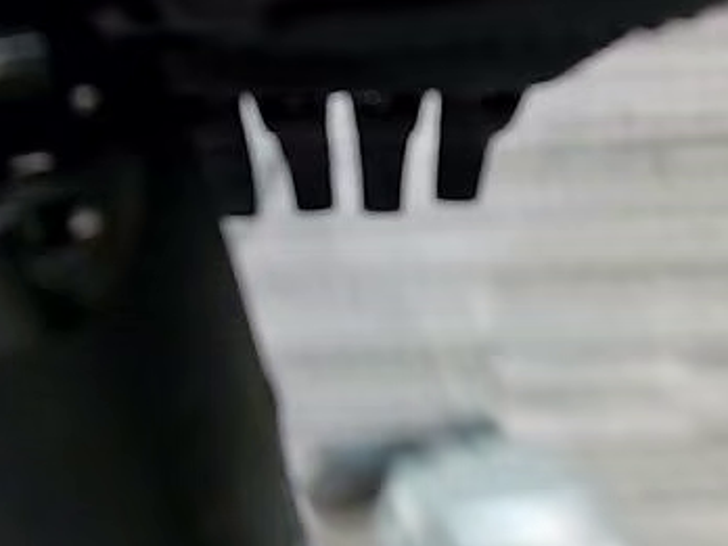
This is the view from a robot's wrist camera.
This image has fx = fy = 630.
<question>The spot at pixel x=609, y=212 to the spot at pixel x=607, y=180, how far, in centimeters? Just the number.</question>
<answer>3.1</answer>
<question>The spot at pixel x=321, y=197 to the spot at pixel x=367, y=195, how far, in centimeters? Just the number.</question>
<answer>1.2</answer>
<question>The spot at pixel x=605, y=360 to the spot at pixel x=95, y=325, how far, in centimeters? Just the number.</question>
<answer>60.2</answer>
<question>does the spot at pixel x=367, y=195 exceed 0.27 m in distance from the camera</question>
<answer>nope</answer>
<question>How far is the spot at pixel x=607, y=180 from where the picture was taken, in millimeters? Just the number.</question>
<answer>600</answer>
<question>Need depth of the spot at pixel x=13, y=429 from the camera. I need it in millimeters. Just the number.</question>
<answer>66</answer>
